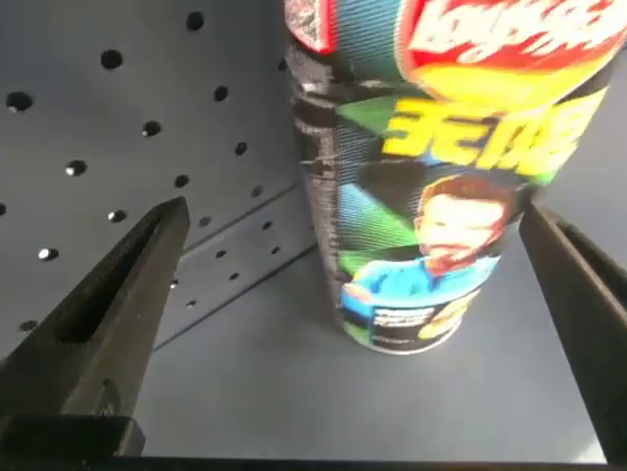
At what distance from the camera does the point at (x=301, y=278) appear (m)? Roughly is fine. Number only.
0.23
At what distance from the camera does the point at (x=274, y=200) appear (m)? Roughly is fine. Number only.
0.19
At what distance from the camera does the point at (x=25, y=436) appear (m)? Roughly is fine. Number only.
0.06
At what distance from the camera does the point at (x=353, y=438) appear (m)? Roughly is fine. Number only.
0.18
At what distance from the camera does the point at (x=157, y=240) appear (m)? Roughly is fine. Number only.
0.11
At what distance from the camera does the point at (x=363, y=100) appear (m)? Roughly is fine. Number only.
0.09
Estimate how far from the lens the point at (x=448, y=174) is. Measure in m. Roughly is fine. Number only.
0.11
From the point at (x=363, y=100), how far is the point at (x=301, y=278) (m)? Roughly is fine. Number only.
0.15
